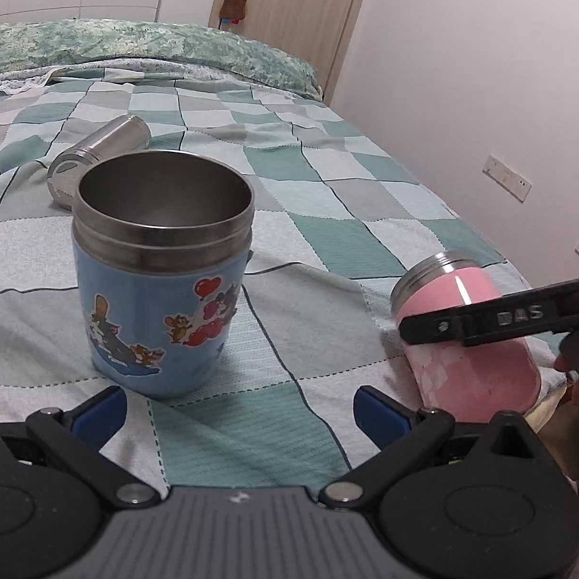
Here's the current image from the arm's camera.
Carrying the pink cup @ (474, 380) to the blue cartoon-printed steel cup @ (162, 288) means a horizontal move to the left in the frame.
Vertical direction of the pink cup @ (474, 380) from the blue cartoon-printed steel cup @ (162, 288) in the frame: down
